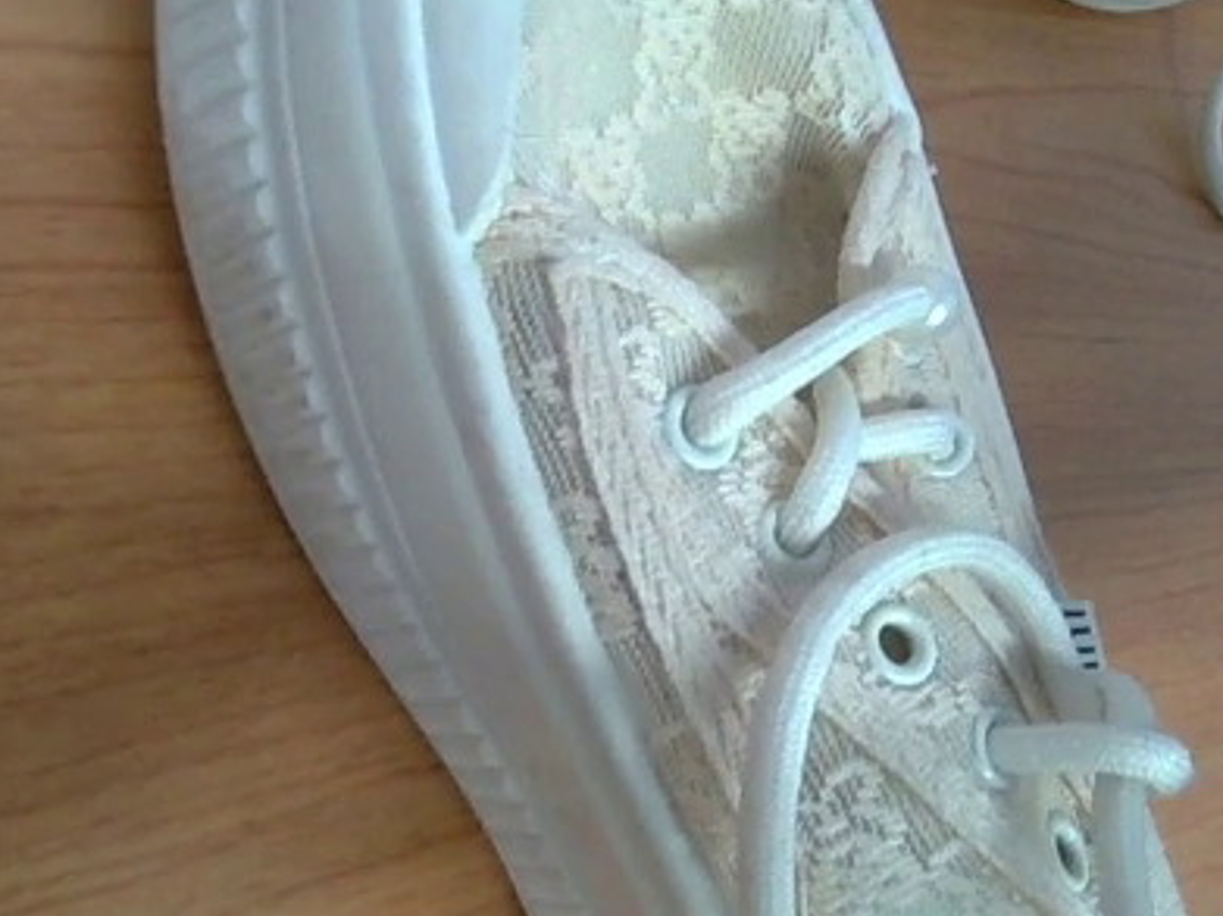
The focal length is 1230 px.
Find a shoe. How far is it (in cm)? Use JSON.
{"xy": [598, 342], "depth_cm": 12.0}
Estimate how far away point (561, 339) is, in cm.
11.9
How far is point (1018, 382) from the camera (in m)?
0.24
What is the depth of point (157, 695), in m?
0.14
